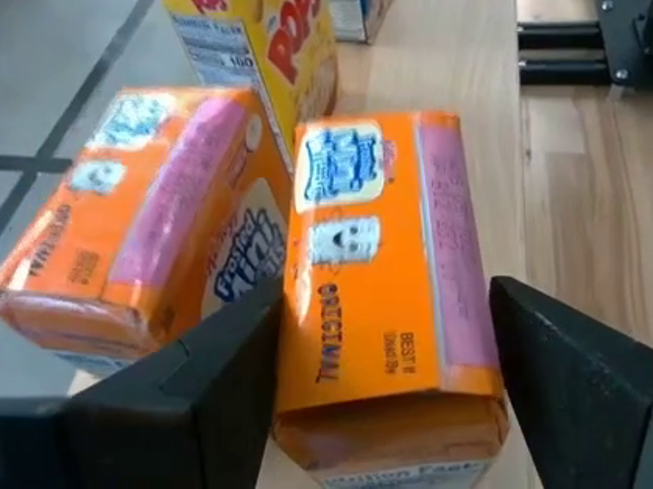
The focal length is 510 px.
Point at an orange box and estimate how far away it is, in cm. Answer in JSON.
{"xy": [393, 419], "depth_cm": 8.1}
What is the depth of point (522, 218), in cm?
24.0
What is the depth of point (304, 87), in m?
0.252
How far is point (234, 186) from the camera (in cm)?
13.2
